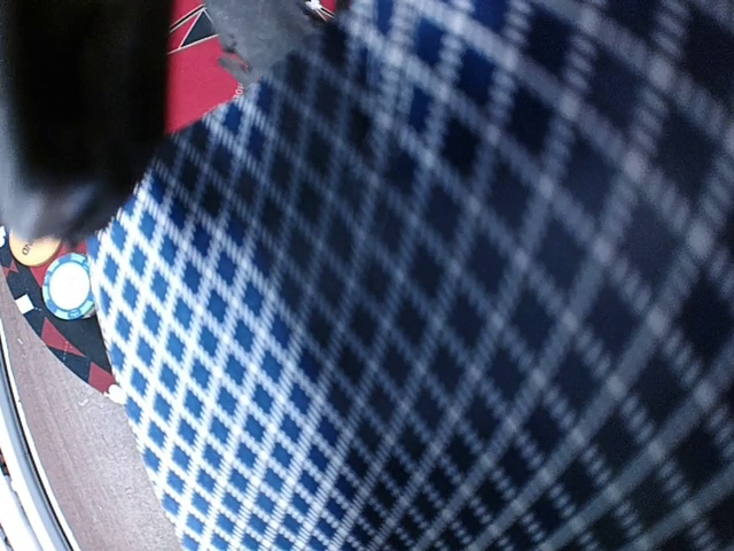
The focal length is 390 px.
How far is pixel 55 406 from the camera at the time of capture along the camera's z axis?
0.19 meters

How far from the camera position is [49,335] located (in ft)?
0.64

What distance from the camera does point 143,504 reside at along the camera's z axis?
19.5 cm

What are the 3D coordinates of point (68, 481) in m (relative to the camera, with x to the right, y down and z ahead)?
(-0.204, 0.140, 0.179)

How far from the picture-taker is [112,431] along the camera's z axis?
20.1 centimetres

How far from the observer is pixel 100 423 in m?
0.20

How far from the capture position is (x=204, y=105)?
0.879ft

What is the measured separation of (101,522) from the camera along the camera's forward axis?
180mm

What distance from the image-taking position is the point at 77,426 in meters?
0.19

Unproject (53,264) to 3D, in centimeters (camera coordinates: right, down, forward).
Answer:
(-19.3, -0.5, 18.1)

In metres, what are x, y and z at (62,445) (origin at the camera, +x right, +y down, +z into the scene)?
(-0.206, 0.116, 0.184)

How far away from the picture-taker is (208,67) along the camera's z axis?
275 millimetres

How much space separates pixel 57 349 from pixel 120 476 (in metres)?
0.09
